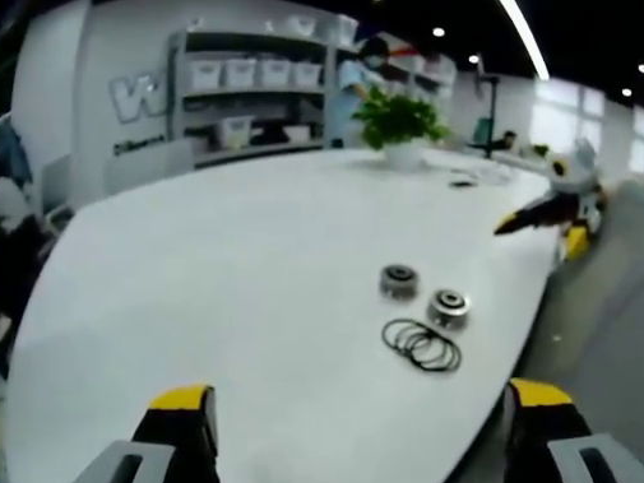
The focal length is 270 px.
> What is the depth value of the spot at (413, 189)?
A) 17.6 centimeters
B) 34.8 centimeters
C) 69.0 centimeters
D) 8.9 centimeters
C
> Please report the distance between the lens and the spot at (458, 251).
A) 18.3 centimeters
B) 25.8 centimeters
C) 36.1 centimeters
C
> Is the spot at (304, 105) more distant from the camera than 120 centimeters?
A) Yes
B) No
A
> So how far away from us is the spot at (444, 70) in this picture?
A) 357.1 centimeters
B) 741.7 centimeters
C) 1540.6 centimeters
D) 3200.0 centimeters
A
